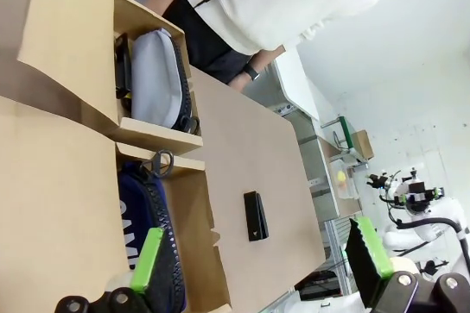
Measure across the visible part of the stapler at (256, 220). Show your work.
Actual size ≈ 11.8 cm
Endpoints: (253, 192), (258, 239)
Size in the image = sqrt((258 - 253)^2 + (239 - 192)^2) = 47 px
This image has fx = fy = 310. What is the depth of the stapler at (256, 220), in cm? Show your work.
Distance from the camera = focal length * actual size / size in the image = 310 * 11.8 / 47 = 77.8 cm
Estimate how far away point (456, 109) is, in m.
2.834
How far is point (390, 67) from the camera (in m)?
2.993
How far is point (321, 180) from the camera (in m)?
2.283
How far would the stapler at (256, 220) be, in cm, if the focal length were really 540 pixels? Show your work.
Distance from the camera = focal length * actual size / size in the image = 540 * 11.8 / 47 = 135.6 cm
